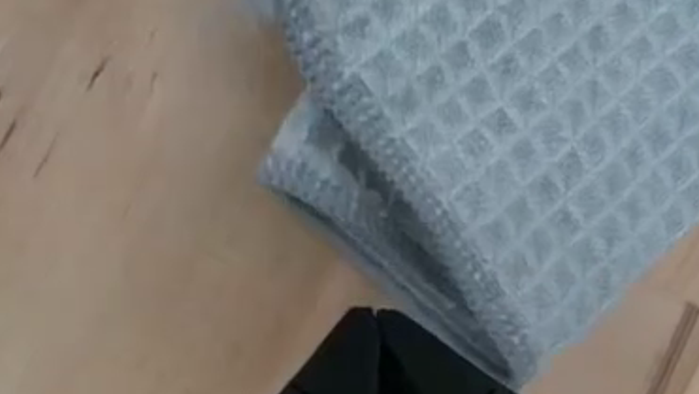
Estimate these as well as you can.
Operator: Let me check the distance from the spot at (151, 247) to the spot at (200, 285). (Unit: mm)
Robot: approx. 12 mm
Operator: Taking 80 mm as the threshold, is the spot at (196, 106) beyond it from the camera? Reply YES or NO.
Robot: YES
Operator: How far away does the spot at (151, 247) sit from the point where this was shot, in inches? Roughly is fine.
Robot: approx. 5 in
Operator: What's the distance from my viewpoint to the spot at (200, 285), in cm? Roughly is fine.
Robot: approx. 12 cm
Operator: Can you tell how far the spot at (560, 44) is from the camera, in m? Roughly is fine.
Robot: approx. 0.11 m
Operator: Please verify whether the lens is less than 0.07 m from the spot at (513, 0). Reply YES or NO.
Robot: NO
